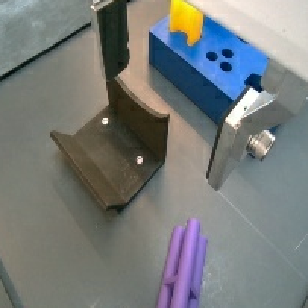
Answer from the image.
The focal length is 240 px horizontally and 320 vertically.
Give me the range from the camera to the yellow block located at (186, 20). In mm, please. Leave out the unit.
388
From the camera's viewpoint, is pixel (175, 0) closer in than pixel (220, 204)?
no
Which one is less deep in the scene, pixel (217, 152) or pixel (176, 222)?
pixel (217, 152)
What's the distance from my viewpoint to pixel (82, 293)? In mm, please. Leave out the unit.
262
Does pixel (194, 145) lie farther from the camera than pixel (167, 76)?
no
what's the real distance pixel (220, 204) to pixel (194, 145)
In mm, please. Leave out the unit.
79
